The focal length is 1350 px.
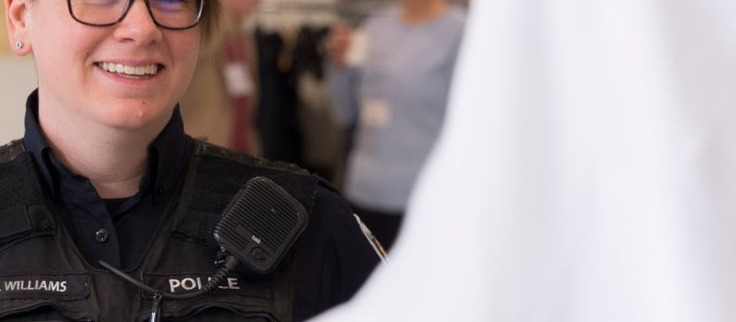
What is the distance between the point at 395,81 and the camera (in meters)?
4.57

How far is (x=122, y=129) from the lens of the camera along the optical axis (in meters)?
1.65

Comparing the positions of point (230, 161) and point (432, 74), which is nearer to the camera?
point (230, 161)

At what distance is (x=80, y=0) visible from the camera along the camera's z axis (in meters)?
1.65

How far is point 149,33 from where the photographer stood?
1.65 metres

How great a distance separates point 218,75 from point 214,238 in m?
1.84

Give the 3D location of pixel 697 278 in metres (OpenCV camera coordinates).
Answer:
(0.21, 0.07, 0.88)

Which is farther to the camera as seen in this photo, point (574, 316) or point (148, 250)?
point (148, 250)

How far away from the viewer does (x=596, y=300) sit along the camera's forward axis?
913mm

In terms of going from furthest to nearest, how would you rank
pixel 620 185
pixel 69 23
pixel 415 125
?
pixel 415 125
pixel 69 23
pixel 620 185

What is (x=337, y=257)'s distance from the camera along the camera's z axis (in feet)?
5.78

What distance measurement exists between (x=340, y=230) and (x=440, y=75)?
2.80 metres

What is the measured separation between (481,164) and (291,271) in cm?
80

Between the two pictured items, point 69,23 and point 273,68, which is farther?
point 273,68

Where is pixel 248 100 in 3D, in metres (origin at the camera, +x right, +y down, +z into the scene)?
(-0.38, -0.19, 4.30)

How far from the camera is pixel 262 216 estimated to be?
166 centimetres

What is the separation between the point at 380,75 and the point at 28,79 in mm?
2559

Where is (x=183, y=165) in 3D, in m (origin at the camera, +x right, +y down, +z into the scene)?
(-0.24, 0.01, 1.74)

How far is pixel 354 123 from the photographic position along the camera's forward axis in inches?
208

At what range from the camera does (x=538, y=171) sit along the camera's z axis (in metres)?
0.91

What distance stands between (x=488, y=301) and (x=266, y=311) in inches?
30.8

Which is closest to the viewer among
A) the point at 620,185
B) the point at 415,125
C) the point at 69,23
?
the point at 620,185
